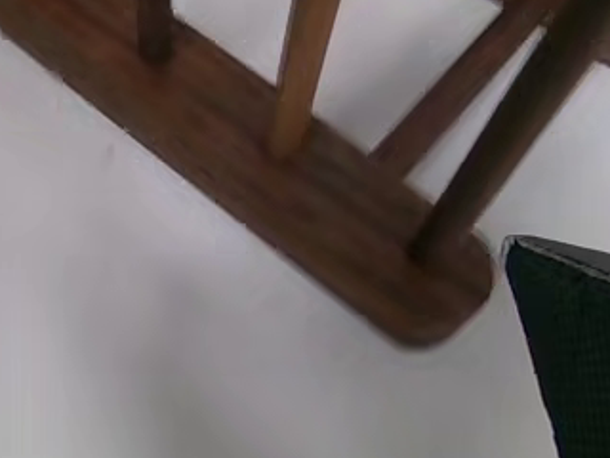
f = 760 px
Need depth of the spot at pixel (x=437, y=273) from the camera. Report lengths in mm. It's about 171 millimeters away.
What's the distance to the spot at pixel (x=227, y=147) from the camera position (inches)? The camera is 7.1 inches from the spot at pixel (x=227, y=147).
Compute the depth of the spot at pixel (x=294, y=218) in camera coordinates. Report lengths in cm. I'd say 17.3 centimeters.
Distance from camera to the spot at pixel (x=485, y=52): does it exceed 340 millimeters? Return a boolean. False
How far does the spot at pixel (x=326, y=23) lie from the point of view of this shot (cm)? 14.5 centimeters, roughly.
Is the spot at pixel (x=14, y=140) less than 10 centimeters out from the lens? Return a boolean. False
